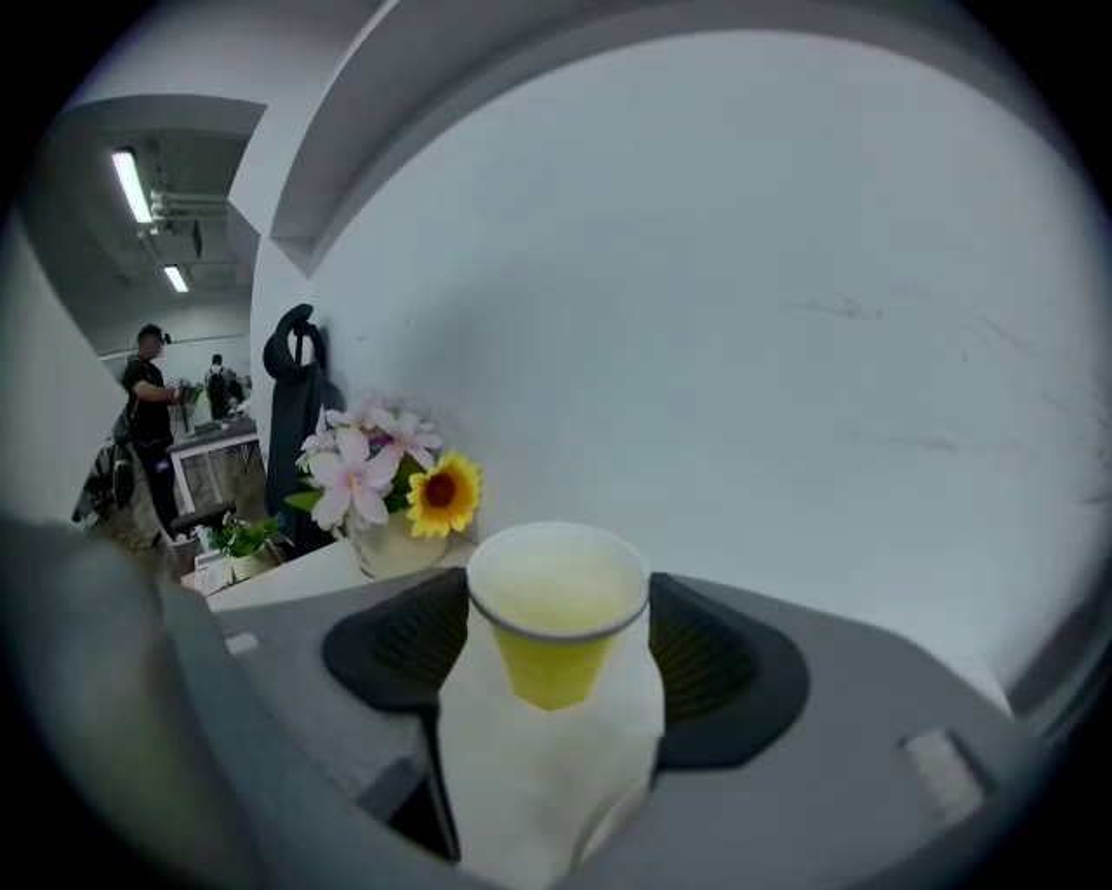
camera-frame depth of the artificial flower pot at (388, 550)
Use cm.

Around 22.5 centimeters.

